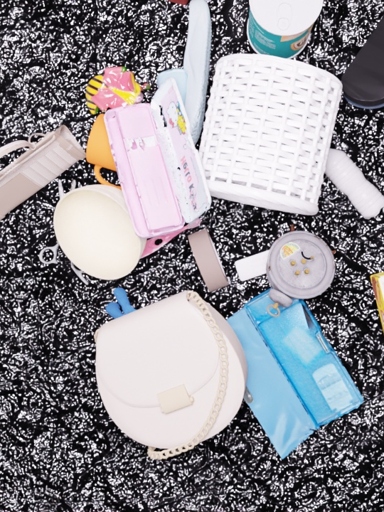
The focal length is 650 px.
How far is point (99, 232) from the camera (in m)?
0.96
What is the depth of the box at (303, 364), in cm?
102.5
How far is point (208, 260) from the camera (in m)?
0.98
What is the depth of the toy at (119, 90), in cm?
101.7
